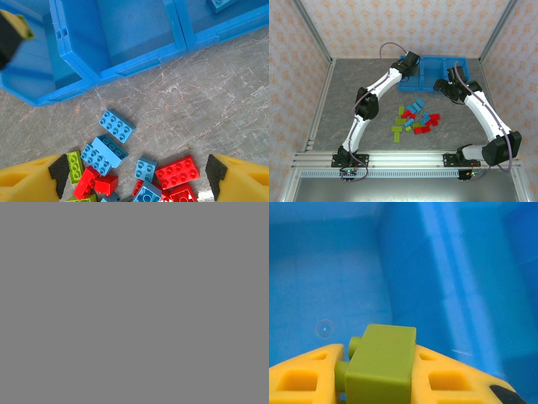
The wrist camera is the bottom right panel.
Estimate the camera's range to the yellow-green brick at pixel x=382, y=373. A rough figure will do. 7 cm
